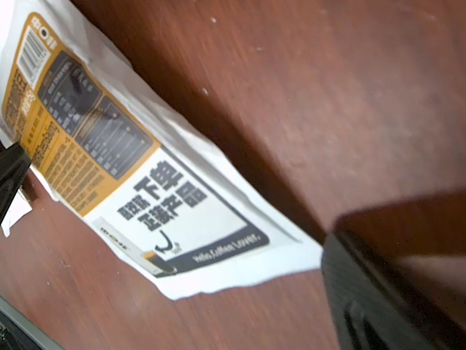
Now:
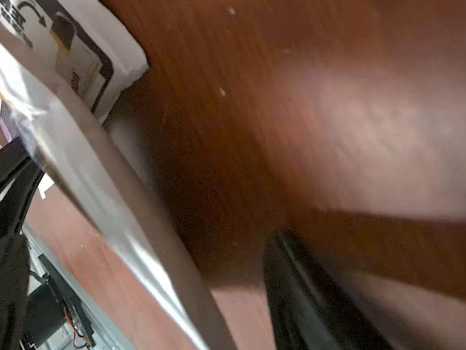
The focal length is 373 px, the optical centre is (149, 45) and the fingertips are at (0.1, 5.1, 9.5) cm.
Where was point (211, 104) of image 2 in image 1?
[194, 102]
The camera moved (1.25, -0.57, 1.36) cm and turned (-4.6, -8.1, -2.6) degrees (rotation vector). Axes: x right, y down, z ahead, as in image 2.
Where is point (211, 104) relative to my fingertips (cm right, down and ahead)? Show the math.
In image 1: (194, 102)
Lens distortion: small
Without the rotation = (194, 102) rotated by (4.6, 8.1, 2.6) degrees = (246, 76)
Shift in x = 246 − 211 = 35 px
Pixels from centre = 246 − 149 = 97 px
Depth = (focal length × move right − pixels from centre × move ahead) ÷ shift = (373 × 1.25 − 97 × 1.36) ÷ 35 = (466.25 − 131.92) ÷ 35 = 334.33 ÷ 35 = 9.6 cm
Right of the camera = (x − centre x) × depth ÷ focal length = (211 − 149) × 9.6 ÷ 373 = 1.6 cm
Down from the camera = (y − centre y) × depth ÷ focal length = (104 − 45) × 9.6 ÷ 373 = 1.5 cm
Offset = (right, down, depth) − fingertips = (1.6, 1.5, 9.6) − (0.1, 5.1, 9.5) = (1.5, -3.6, 0.1) cm
Between the fingers? no
